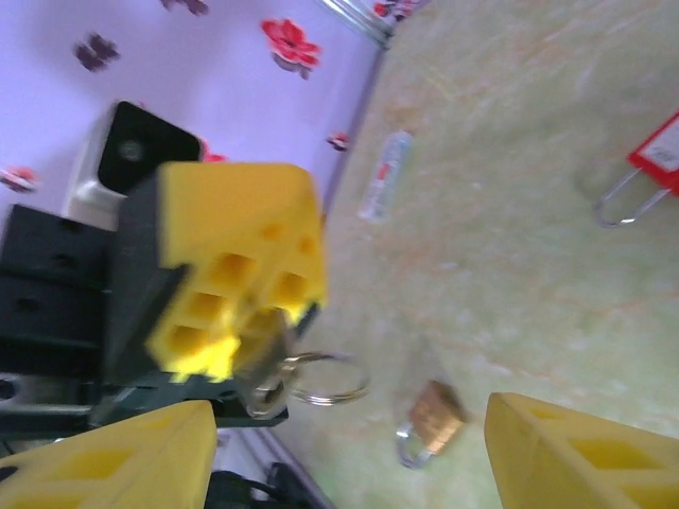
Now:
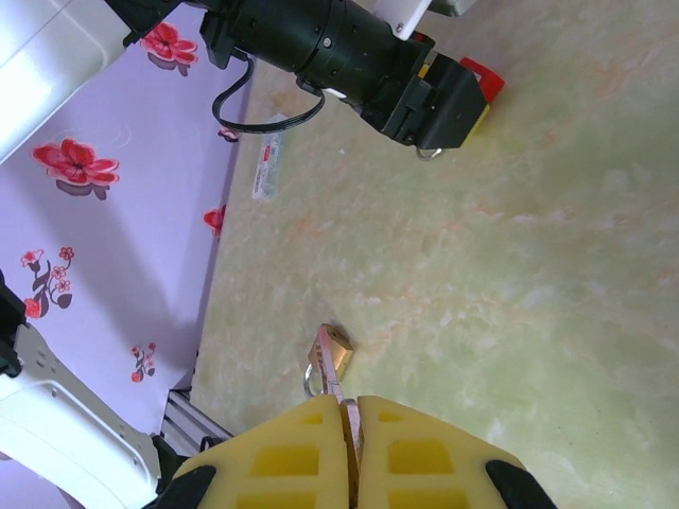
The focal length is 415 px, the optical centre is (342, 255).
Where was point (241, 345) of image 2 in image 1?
[325, 371]
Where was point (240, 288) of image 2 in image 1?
[331, 310]
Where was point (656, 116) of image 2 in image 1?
out of view
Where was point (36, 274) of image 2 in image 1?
hidden
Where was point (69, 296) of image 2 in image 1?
hidden
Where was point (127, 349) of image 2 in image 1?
hidden
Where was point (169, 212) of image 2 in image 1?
hidden
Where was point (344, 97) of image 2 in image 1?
moved
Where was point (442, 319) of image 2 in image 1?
hidden
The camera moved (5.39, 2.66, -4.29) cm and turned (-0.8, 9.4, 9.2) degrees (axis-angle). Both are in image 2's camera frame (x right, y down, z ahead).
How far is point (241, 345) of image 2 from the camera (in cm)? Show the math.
Match in image 1: (325, 371)
Lens distortion: small
Corrected for the turn = (325, 371) rotated by (0.8, -9.4, -9.2) degrees = (275, 373)
Disparity in x = 275 - 241 = 34 px
Pixels from centre = 275 - 342 = -67 px
Depth = (focal length * move right - pixels from centre * move ahead) / disparity = (415 * 5.39 - (-67) * (-4.29)) / 34 = (2236.85 - 287.43) / 34 = 1949.42 / 34 = 57.3 cm
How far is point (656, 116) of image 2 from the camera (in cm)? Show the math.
Match in image 1: out of view, so can't triangulate
Depth by eye ~ 23.6 cm
